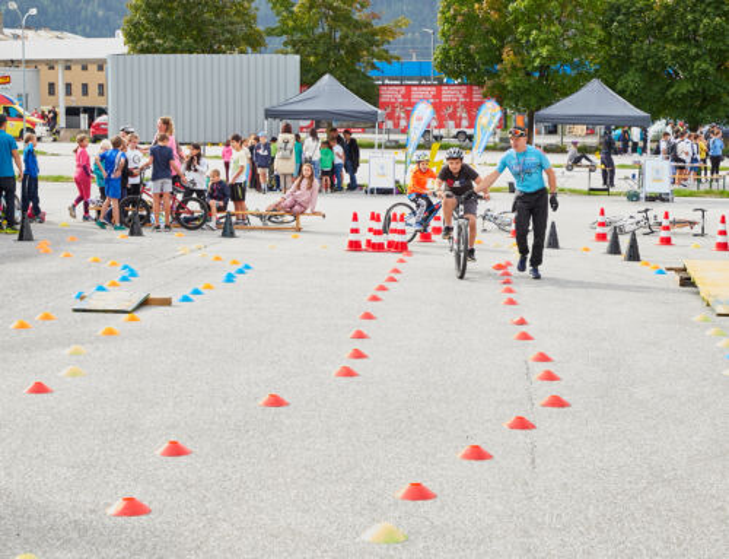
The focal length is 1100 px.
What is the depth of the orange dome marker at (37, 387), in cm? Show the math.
Opposite edges: (25, 391), (52, 391)
Real span across the line of sight: about 16.9 cm
Span in the image = 52 - 25 = 27 px
Depth = focal length * real span / span in the image = 1100 * 16.9 / 27 = 688.5 cm
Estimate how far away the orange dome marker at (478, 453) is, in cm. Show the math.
Opposite edges: (459, 456), (492, 456)
Real span across the line of sight: about 16.9 cm
Span in the image = 492 - 459 = 33 px
Depth = focal length * real span / span in the image = 1100 * 16.9 / 33 = 563.3 cm
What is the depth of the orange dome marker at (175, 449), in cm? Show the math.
Opposite edges: (160, 450), (191, 450)
Real span across the line of sight: about 16.3 cm
Span in the image = 191 - 160 = 31 px
Depth = focal length * real span / span in the image = 1100 * 16.3 / 31 = 578.4 cm
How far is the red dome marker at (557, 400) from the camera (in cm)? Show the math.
Opposite edges: (541, 402), (570, 404)
Real span across the line of sight: about 18.6 cm
Span in the image = sqrt((570 - 541)^2 + (404 - 402)^2) = 29 px
Depth = focal length * real span / span in the image = 1100 * 18.6 / 29 = 705.5 cm
